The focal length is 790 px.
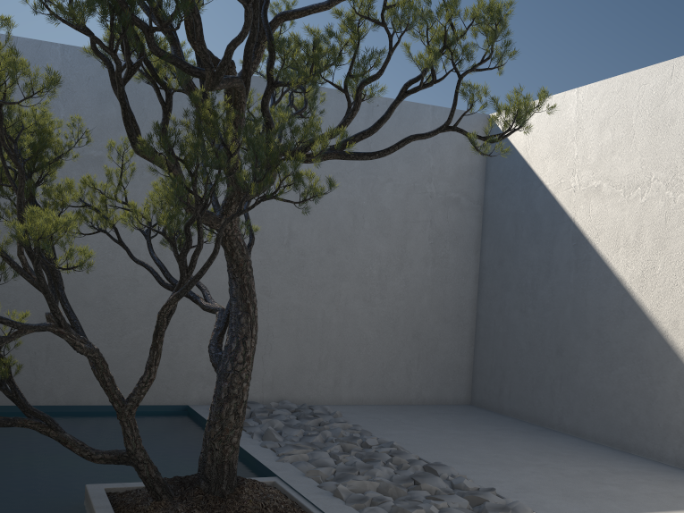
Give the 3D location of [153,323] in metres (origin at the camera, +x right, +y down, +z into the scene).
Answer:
(-1.51, 0.53, 6.30)

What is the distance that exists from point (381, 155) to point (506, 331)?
4307 millimetres

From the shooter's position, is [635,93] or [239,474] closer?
[239,474]

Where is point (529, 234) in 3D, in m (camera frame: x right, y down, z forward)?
(1.61, -0.19, 6.83)

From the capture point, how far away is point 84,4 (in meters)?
2.49

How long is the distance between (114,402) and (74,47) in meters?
3.70

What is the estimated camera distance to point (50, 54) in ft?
19.8

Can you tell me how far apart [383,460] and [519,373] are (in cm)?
241

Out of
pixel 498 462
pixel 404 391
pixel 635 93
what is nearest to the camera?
pixel 498 462

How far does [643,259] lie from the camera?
220 inches

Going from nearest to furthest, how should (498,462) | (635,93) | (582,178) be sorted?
1. (498,462)
2. (635,93)
3. (582,178)

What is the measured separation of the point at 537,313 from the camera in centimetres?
664

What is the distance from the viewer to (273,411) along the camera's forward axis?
20.3 feet

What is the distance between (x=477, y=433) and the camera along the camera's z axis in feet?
19.5

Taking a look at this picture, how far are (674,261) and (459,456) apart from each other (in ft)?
6.43

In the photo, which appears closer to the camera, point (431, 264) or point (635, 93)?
point (635, 93)

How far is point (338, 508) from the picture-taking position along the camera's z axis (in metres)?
3.72

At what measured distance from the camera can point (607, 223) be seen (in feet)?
19.6

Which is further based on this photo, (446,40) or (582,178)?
(582,178)

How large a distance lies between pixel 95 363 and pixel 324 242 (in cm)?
375

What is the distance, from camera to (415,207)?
7.24 metres

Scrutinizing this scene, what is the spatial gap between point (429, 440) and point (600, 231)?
2059mm

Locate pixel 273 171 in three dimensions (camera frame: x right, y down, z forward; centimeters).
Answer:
(-24, -30, 281)
